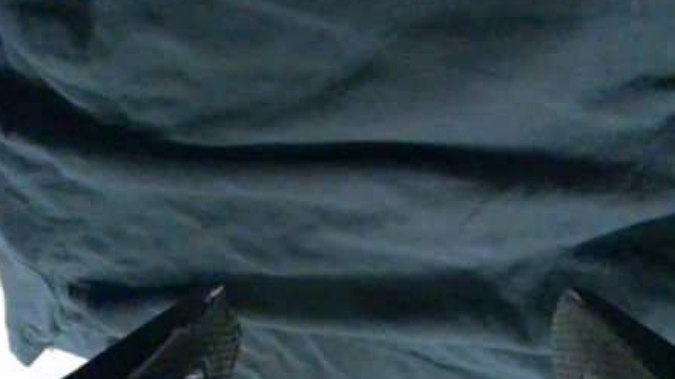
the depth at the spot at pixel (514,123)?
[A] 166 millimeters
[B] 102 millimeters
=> [A] 166 millimeters
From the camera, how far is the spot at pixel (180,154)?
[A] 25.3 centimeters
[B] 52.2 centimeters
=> [A] 25.3 centimeters
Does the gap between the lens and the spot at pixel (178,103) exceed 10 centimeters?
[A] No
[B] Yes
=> [B] Yes
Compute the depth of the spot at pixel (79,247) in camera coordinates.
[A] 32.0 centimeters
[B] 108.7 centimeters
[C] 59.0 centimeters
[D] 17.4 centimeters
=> [A] 32.0 centimeters
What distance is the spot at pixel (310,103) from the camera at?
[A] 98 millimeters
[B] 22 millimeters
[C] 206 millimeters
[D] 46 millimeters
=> [C] 206 millimeters
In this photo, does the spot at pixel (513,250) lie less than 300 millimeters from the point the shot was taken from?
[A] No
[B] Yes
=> [B] Yes
